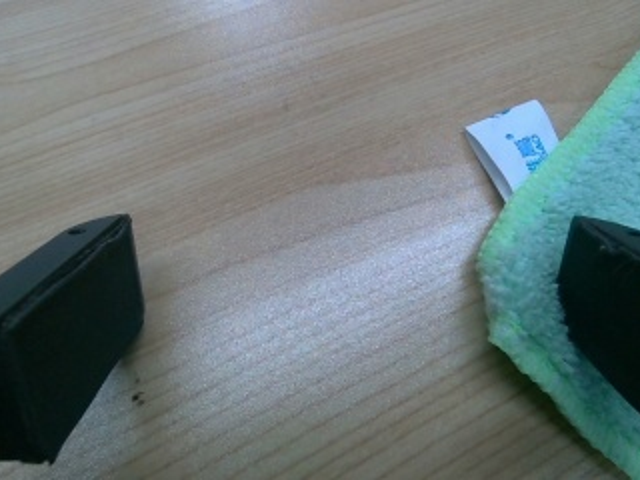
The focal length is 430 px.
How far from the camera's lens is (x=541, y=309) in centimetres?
8.6

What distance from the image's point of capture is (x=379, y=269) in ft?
0.330

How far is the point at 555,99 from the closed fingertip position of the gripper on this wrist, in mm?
74

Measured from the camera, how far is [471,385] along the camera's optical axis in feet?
0.298

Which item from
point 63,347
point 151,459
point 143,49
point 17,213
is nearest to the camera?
point 63,347

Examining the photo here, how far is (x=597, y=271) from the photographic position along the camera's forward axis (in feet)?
0.254

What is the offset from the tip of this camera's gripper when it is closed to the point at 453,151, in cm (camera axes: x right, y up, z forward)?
(2.5, 3.0, 0.1)

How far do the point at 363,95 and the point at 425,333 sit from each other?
0.220 ft

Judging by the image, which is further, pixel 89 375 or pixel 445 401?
pixel 445 401

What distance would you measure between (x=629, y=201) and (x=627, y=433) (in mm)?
49

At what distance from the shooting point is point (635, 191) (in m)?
0.097

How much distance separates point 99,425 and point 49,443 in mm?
28

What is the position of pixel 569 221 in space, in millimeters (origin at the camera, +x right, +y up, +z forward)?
(54, 4, 94)

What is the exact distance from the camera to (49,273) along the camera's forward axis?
6.2 cm

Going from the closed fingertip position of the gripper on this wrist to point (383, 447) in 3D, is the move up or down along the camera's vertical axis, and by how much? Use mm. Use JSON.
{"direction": "down", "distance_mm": 35}

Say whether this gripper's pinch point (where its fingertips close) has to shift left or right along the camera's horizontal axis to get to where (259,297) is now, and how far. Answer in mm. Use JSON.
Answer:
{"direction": "left", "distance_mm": 24}

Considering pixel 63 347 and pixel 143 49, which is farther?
pixel 143 49

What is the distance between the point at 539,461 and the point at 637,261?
4.4 cm

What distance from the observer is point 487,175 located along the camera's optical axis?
0.111 metres

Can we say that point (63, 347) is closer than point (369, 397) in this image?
Yes

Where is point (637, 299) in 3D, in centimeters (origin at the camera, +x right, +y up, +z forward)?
(5.1, -1.0, 6.9)

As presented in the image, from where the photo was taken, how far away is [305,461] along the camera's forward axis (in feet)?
0.277

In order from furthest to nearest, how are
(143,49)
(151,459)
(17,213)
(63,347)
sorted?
(143,49), (17,213), (151,459), (63,347)

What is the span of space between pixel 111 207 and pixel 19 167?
28 mm

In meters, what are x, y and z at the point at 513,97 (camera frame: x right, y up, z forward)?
(0.054, 0.040, 0.122)

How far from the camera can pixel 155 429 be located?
0.086 m

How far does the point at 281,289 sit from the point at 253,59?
0.070 metres
